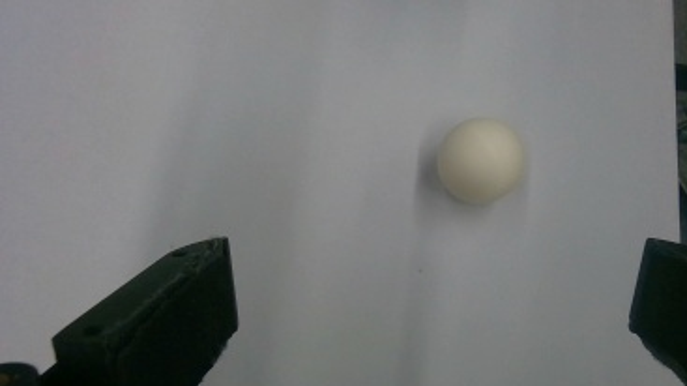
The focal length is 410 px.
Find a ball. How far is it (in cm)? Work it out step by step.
Position in the image: (480, 162)
Edge pixels: (438, 178), (521, 143)
Span in the image = √((521 - 438)² + (178 - 143)²) = 90 px
Real span ≈ 4.0 cm
Depth = focal length · real span / span in the image = 410 · 4.0 / 90 = 18.2 cm
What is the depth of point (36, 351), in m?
0.202
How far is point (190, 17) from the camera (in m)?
0.237
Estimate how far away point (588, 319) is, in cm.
20.2
